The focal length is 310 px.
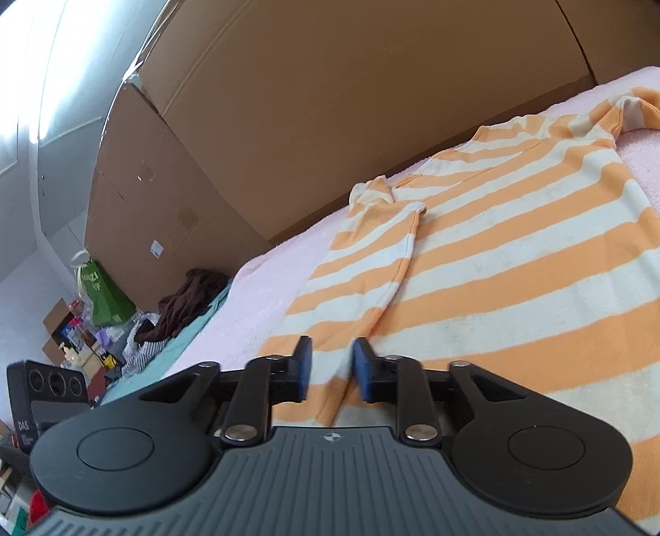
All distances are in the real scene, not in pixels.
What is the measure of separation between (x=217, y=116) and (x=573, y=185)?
0.52 metres

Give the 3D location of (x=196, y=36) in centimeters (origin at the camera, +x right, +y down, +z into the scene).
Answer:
(-23.3, -40.0, 36.2)

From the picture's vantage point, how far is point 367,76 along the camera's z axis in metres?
0.35

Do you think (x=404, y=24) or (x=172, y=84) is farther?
(x=172, y=84)

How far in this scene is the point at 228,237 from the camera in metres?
0.68

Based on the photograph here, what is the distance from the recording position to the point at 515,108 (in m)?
0.31

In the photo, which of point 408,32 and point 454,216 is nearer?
point 454,216

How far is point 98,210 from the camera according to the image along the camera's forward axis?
80.9 centimetres

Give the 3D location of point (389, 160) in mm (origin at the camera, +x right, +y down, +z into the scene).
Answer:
(81, -168, 429)

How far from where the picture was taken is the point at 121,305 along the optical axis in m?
1.17

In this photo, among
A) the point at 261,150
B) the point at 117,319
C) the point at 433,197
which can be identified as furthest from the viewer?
the point at 117,319

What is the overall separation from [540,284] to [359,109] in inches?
14.21

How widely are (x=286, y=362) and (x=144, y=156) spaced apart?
721mm

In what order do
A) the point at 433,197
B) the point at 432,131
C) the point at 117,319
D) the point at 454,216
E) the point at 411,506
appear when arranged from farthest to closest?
the point at 117,319 > the point at 432,131 > the point at 433,197 > the point at 454,216 > the point at 411,506

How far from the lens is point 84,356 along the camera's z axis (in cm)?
116.4

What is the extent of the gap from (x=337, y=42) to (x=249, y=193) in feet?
1.06

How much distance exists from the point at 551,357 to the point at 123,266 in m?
1.28

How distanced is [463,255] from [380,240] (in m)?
0.09

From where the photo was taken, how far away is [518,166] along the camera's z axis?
21.2 centimetres

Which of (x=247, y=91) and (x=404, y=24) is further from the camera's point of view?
(x=247, y=91)

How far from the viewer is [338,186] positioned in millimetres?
487

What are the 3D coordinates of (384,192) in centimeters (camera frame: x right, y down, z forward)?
(6.0, -10.0, 36.4)

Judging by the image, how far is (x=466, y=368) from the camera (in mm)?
87
